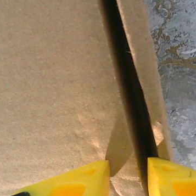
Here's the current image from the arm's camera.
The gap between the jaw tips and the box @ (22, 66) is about 86 mm.
